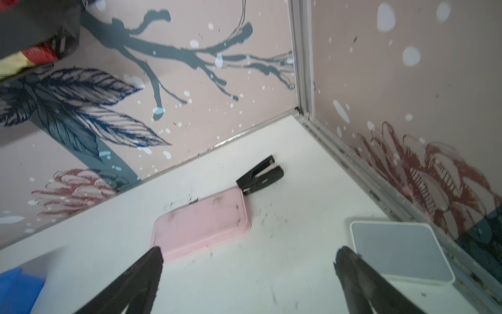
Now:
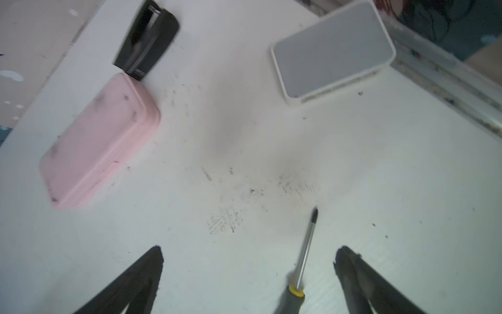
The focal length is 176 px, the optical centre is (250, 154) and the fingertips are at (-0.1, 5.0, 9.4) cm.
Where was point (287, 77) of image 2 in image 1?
[362, 251]
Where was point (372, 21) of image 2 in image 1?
[433, 244]
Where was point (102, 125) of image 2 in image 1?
[212, 216]
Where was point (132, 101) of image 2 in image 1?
[240, 211]
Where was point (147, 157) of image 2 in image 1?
[229, 253]
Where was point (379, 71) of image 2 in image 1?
[441, 285]
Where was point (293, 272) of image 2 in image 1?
out of view
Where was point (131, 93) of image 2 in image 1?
[241, 205]
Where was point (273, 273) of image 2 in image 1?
out of view
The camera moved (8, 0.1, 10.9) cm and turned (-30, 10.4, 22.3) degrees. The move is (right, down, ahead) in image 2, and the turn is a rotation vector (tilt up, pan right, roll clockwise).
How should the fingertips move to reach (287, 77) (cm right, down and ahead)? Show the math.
Match in image 1: (362, 251)
Lens distortion: small, but non-square pixels can throw off triangulation
Estimated depth ≈ 18.4 cm
Right of the camera ≈ 3.9 cm
Down from the camera ≈ -7.6 cm
Offset = (right, down, depth) − fingertips = (3.9, -7.6, 18.4) − (-0.1, 5.0, 9.4) = (4.0, -12.6, 9.0) cm
Between the fingers? no
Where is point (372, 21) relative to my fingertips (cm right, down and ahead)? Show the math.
Match in image 1: (433, 244)
Lens distortion: small, but non-square pixels can throw off triangulation
Estimated depth ≈ 16.6 cm
Right of the camera ≈ 11.6 cm
Down from the camera ≈ -11.8 cm
Offset = (right, down, depth) − fingertips = (11.6, -11.8, 16.6) − (-0.1, 5.0, 9.4) = (11.7, -16.8, 7.2) cm
Between the fingers? no
